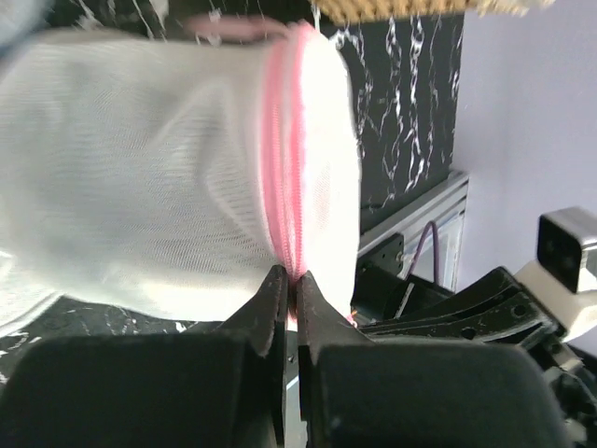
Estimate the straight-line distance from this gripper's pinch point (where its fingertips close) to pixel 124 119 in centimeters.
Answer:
11.7

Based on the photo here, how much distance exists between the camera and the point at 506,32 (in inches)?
19.45

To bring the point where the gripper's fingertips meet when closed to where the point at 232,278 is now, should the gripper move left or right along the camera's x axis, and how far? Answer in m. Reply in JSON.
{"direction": "left", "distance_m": 0.027}

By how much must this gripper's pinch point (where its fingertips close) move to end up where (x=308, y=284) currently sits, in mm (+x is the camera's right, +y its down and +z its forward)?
(5, -1, -33)

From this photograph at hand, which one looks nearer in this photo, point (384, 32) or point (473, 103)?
point (384, 32)

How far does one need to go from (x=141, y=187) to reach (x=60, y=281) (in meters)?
0.082

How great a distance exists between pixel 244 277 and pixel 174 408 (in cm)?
12.7

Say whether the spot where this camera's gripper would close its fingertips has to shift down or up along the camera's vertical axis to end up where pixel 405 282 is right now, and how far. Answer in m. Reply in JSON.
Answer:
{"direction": "down", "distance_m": 0.047}

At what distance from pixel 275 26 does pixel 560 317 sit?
11.59 inches

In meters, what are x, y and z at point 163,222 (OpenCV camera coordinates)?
(-0.064, -0.002, 0.171)

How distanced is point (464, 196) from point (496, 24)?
276 millimetres

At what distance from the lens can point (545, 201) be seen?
0.567 meters

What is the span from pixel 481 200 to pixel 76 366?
702 millimetres

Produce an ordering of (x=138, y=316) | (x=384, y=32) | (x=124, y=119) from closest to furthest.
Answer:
(x=124, y=119) < (x=138, y=316) < (x=384, y=32)

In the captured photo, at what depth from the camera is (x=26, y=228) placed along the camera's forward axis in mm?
197

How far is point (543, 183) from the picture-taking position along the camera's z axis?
21.88 inches

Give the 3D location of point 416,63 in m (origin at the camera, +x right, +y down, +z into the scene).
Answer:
(0.142, -0.201, 0.441)

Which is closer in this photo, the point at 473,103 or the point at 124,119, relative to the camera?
the point at 124,119

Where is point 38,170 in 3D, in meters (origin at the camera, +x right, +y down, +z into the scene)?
(-0.137, -0.030, 0.189)

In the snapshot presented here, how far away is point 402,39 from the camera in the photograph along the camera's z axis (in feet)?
1.348

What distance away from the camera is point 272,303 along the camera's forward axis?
3.89 inches

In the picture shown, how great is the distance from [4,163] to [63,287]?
73 millimetres

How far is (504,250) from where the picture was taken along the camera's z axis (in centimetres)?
65.4

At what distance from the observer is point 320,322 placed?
8.6 centimetres

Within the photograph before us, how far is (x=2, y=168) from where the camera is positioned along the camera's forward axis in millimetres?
192

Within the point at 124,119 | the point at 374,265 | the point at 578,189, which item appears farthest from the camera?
the point at 578,189
